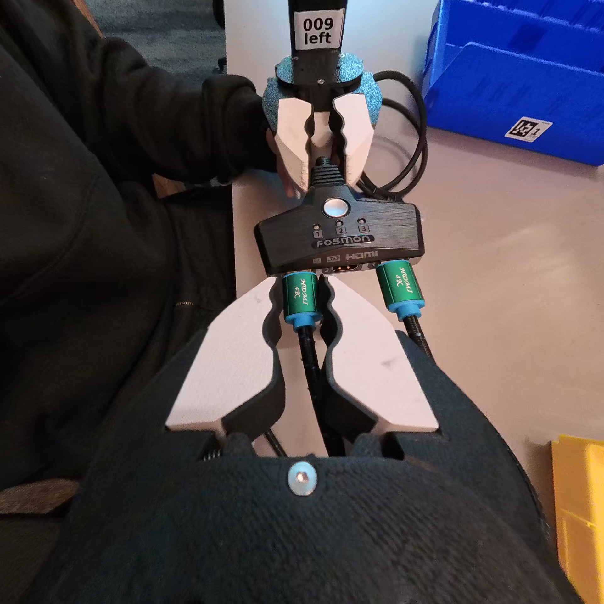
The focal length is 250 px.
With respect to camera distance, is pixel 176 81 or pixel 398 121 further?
pixel 398 121

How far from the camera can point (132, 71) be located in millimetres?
294

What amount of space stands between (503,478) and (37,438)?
34.7 cm

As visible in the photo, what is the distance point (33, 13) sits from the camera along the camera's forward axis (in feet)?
0.829

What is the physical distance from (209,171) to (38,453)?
0.353 meters

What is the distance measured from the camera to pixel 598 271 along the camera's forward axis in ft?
1.062

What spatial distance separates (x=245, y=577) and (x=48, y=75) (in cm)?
43.2

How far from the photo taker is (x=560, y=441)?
0.242 meters

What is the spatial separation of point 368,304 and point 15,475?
368mm

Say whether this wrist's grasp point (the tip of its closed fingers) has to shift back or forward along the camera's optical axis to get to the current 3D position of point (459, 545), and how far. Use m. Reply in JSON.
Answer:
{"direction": "back", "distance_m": 0.103}

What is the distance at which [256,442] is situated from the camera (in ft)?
0.814

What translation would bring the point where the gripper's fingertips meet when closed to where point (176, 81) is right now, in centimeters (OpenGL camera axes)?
(-14.8, 25.3, -15.5)

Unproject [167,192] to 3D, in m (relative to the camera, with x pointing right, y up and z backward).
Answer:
(-0.240, 0.195, -0.453)

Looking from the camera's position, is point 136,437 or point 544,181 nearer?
point 136,437

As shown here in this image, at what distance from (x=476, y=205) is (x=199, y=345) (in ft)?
1.306

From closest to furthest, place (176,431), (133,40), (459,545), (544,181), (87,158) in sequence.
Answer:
1. (459,545)
2. (176,431)
3. (87,158)
4. (544,181)
5. (133,40)

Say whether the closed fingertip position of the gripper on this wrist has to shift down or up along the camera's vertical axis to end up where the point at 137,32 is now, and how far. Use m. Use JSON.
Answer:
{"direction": "up", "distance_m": 1.499}

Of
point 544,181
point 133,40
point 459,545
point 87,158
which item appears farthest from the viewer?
point 133,40

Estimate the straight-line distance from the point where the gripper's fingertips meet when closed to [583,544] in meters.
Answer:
0.314

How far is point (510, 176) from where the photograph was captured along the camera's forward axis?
0.358 metres

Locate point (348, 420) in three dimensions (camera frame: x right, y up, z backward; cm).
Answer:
(1.3, -3.3, -7.1)

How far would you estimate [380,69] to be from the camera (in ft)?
1.316

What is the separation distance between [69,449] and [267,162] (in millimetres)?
380

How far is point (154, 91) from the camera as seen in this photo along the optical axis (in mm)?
292

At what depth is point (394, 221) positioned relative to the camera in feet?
0.489

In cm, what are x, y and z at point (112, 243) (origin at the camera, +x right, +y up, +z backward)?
(-17.9, 5.5, -23.9)

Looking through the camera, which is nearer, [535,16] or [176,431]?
[176,431]
